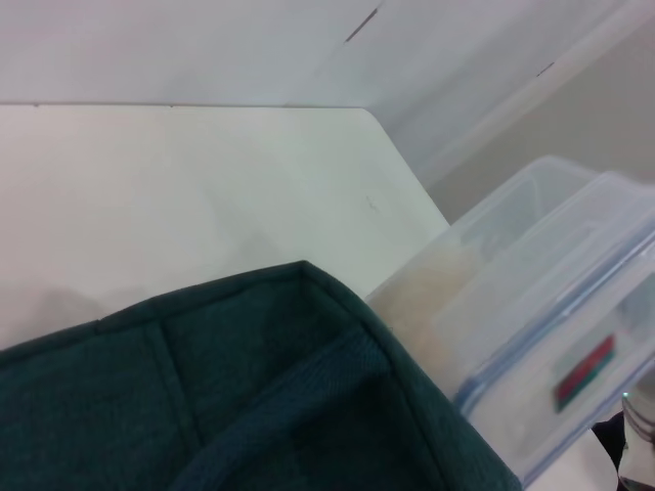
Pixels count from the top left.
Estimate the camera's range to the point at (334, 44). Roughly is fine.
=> 63 cm.
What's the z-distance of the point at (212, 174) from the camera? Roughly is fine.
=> 55 cm.
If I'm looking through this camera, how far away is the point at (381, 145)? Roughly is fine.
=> 83 cm.
